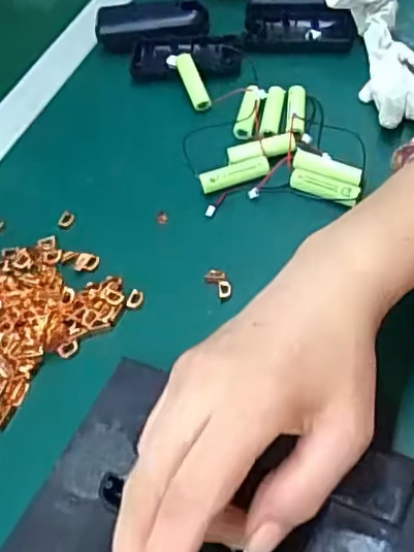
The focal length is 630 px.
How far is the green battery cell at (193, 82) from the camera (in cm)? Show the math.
Endpoints: (180, 53), (205, 110)
Physical span ≈ 5.0 cm
Span in pixels = √((205 − 180)² + (110 − 53)²) = 62 px
Depth = focal length × physical span / span in pixels = 630 × 5.0 / 62 = 50.8 cm
